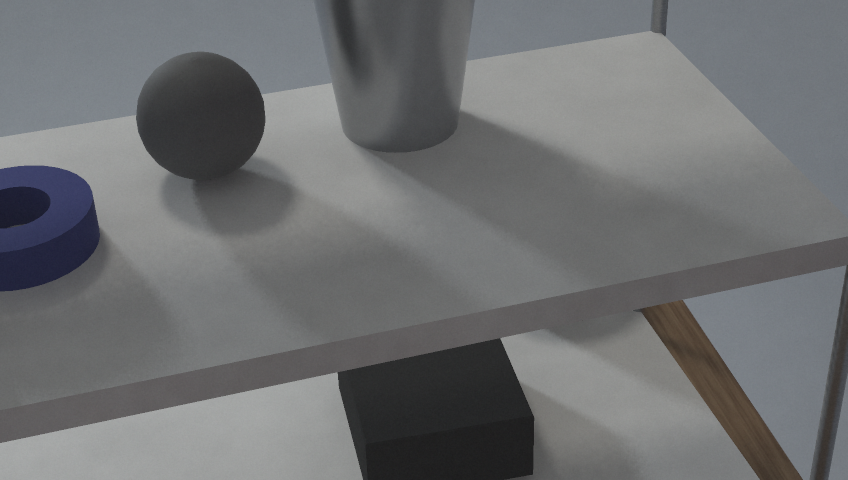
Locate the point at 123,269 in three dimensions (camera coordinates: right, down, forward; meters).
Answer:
(-0.124, 0.012, 0.578)

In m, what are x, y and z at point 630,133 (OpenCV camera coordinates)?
(0.097, -0.050, 0.657)

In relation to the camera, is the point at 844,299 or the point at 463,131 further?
the point at 463,131

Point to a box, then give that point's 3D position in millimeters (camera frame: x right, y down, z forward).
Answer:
(440, 416), at (8, 90, 713)

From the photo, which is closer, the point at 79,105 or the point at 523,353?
the point at 523,353

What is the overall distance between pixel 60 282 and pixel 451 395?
23.3 cm

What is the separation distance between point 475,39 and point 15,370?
7.162 ft

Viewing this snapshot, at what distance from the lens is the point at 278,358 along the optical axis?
0.531 meters

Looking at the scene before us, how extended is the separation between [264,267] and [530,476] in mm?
228

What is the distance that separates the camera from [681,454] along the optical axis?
0.744 meters

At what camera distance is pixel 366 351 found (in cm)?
54.2

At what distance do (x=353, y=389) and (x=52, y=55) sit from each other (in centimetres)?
207.1

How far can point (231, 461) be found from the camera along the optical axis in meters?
0.750

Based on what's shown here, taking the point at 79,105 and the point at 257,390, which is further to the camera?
the point at 79,105

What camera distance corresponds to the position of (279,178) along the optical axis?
0.633 m

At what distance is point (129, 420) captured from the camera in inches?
30.68

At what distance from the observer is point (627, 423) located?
0.765 meters

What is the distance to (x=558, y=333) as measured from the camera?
32.77 inches
